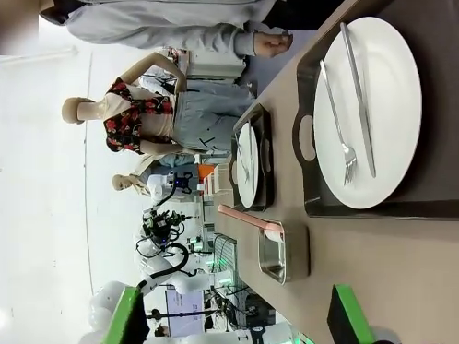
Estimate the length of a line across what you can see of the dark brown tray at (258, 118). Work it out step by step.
True size ≈ 28.5 cm
Opposite edges: (247, 115), (253, 210)
Apparent size = sqrt((253 - 247)^2 + (210 - 115)^2) = 95 px
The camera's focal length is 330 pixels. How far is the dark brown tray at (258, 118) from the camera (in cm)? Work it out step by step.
Distance from the camera = focal length * true size / apparent size = 330 * 28.5 / 95 = 99.0 cm
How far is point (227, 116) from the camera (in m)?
1.93
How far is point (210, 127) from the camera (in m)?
1.90
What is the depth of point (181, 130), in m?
1.85
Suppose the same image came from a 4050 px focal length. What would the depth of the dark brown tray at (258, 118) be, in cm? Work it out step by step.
Distance from the camera = focal length * true size / apparent size = 4050 * 28.5 / 95 = 1215.0 cm
